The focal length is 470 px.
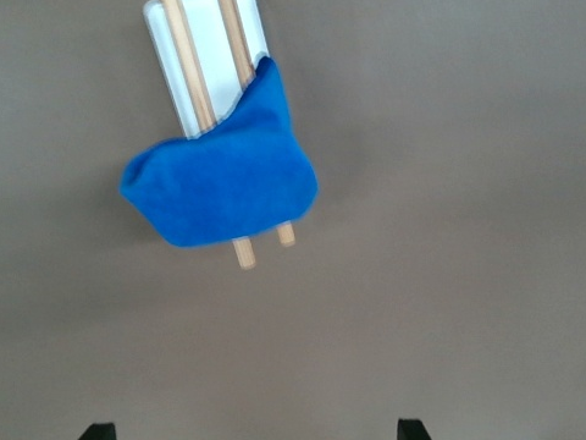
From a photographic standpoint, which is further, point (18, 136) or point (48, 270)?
point (48, 270)

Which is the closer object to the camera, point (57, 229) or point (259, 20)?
point (259, 20)

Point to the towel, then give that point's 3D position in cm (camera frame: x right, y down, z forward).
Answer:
(222,179), at (-5.3, -3.1, 36.1)

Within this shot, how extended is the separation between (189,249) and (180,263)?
0.066 ft

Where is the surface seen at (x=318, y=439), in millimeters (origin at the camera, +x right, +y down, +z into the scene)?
(35, 304, 637)

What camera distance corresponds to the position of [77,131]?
49.7 centimetres

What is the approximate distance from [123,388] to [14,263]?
0.654 ft

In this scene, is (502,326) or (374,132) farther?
(502,326)

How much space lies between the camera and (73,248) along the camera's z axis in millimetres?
527

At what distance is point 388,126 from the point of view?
1.752 feet

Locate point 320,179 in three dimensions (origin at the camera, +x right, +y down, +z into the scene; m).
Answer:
(0.031, -0.046, 0.541)

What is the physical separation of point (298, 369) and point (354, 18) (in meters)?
0.42

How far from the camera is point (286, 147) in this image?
1.201 feet

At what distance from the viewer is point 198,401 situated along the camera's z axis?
599mm

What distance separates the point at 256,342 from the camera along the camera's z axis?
1.923 feet

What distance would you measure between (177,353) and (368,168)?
32.2 centimetres

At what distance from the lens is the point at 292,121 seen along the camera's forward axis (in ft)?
1.71

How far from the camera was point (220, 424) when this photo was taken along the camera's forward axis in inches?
24.09
